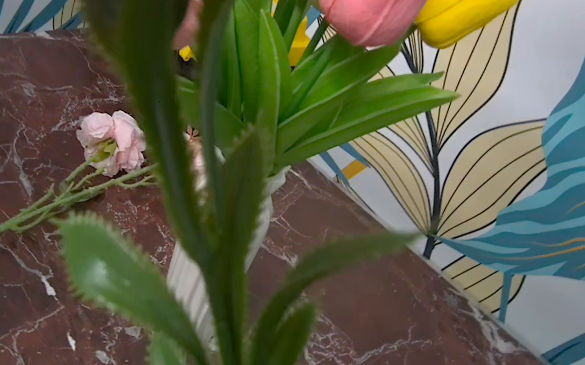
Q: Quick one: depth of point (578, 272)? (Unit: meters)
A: 0.52 m
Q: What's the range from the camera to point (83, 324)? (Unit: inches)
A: 13 in
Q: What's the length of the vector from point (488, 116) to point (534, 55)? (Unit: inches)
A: 3 in
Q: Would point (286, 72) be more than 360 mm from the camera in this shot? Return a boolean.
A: False
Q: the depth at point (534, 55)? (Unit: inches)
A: 19 in
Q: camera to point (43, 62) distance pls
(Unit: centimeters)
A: 55 cm
